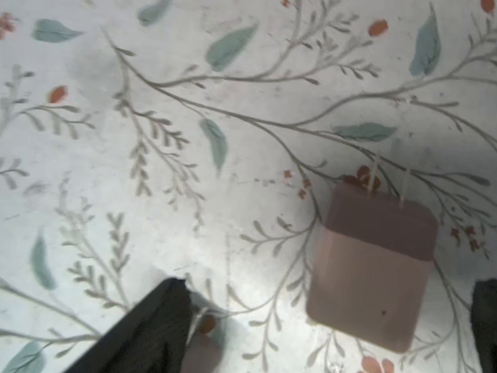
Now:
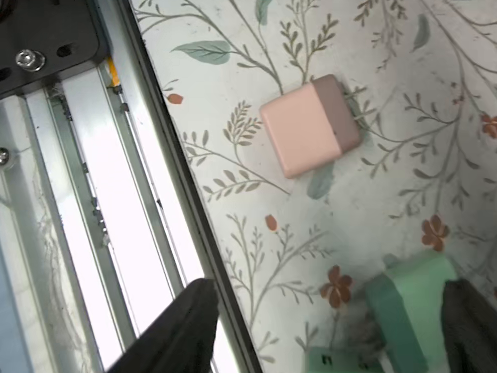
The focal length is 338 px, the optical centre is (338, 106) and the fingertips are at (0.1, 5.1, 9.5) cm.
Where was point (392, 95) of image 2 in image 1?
[228, 249]
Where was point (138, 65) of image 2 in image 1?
out of view
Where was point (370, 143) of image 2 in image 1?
[239, 330]
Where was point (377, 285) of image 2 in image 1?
out of view
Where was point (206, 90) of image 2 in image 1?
out of view
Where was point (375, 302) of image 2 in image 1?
out of view
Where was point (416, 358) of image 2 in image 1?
out of view
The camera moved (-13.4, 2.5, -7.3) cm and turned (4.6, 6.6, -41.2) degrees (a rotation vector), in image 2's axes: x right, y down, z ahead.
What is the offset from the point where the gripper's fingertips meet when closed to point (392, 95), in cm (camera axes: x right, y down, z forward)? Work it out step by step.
In image 1: (228, 249)
Lens distortion: small
Without the rotation = (228, 249) rotated by (-4.6, -6.6, 41.2) degrees = (98, 156)
Disparity in x = 98 - 392 = -294 px
Pixels from centre = 98 - 338 = -240 px
Depth = (focal length * move right - pixels from centre * move ahead) / disparity = (338 * (-13.4) - (-240) * (-7.3)) / (-294) = (-4529.2 - 1752) / (-294) = -6281.2 / (-294) = 21.4 cm
Right of the camera = (x - centre x) * depth / focal length = (392 - 338) * 21.4 / 338 = 3.4 cm
Down from the camera = (y - centre y) * depth / focal length = (95 - 106) * 21.4 / 338 = -0.7 cm
From the fingertips = (right, down, depth) - fingertips = (3.4, -0.7, 21.4) - (0.1, 5.1, 9.5) = (3.3, -5.8, 11.9) cm
Between the fingers? no
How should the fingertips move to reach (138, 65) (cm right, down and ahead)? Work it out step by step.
In image 1: out of view, so can't triangulate
Depth ~ 20.5 cm
Right of the camera ~ -12.1 cm
Down from the camera ~ -2.3 cm
From the fingertips = (right, down, depth) - fingertips = (-12.1, -2.3, 20.5) - (0.1, 5.1, 9.5) = (-12.2, -7.4, 11.0) cm
Between the fingers? no
